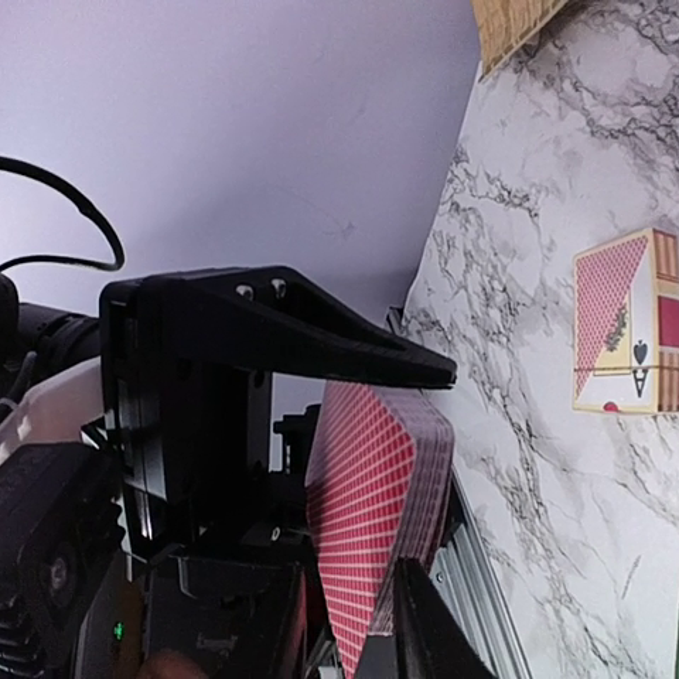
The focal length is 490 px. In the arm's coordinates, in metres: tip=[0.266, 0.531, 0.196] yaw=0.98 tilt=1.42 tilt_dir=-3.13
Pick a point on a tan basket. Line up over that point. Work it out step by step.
Tan basket: at (508, 21)
Going straight down, the gripper lands at: (350, 583)
Gap right in the picture ≈ -0.022 m, ignoring height (the point only appears right of the landing spot because of the viewpoint)
Gap up in the picture ≈ 0.388 m
Picture right, in the arm's axes = (cos(yaw), sin(yaw)) = (cos(0.98), sin(0.98)) = (0.557, 0.830)
Picture up, in the arm's axes = (-sin(yaw), cos(yaw)) = (-0.830, 0.557)
Move = gap right * picture right + gap up * picture up = -0.022 * (0.557, 0.830) + 0.388 * (-0.830, 0.557) = (-0.334, 0.198) m
Goal = tip + move = (0.266, 0.531) + (-0.334, 0.198) = (-0.068, 0.729) m
Length of the move = sqrt((-0.334)^2 + 0.198^2) = 0.388 m
Already lined up (within 0.02 m)? 0.388 >= 0.02, so no
